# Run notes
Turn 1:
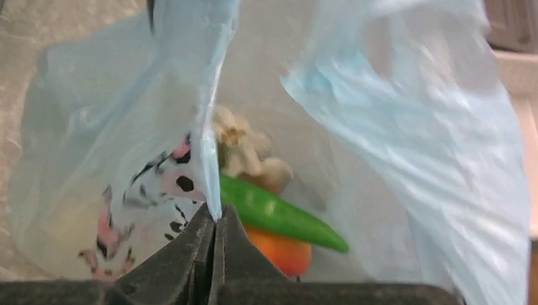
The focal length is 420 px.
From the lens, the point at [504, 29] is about 25.4 inches away.
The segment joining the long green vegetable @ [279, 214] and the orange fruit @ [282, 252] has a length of 1.3 inches.
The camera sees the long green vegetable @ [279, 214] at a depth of 13.3 inches.
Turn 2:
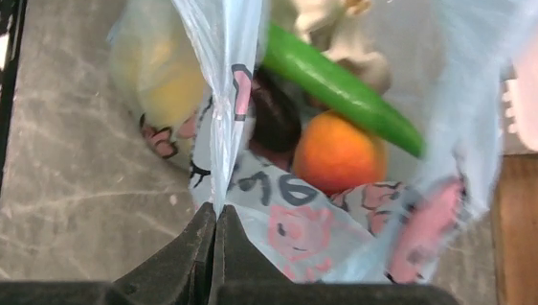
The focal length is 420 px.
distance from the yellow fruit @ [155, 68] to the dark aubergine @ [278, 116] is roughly 4.5 inches
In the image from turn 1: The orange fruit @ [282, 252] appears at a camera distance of 13.4 inches.
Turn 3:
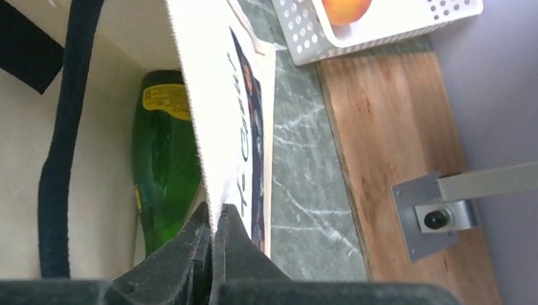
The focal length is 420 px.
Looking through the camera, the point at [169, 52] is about 13.5 inches away.
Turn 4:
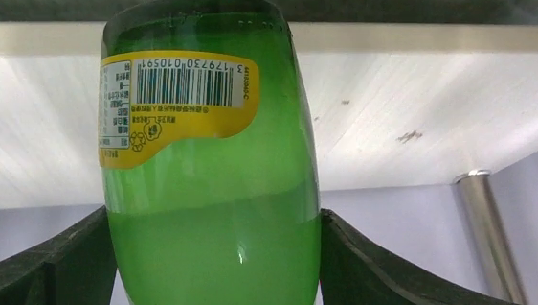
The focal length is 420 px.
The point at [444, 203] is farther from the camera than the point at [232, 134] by 11.1 inches.
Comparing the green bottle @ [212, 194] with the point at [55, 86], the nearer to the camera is the green bottle @ [212, 194].
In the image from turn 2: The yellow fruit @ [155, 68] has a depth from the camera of 11.3 inches.
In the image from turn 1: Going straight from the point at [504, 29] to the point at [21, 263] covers 27.4 inches.
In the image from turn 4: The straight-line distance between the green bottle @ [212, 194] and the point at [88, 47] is 4.0 inches.
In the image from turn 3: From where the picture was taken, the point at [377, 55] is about 22.8 inches away.
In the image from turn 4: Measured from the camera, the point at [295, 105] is 4.6 inches away.
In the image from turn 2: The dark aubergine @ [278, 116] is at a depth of 13.9 inches.
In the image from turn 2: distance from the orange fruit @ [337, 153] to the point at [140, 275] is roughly 10.0 inches
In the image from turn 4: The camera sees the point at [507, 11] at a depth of 11.0 inches.
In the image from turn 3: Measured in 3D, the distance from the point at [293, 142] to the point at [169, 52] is 7.9 inches.
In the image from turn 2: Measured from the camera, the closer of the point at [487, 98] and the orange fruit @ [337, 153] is the point at [487, 98].
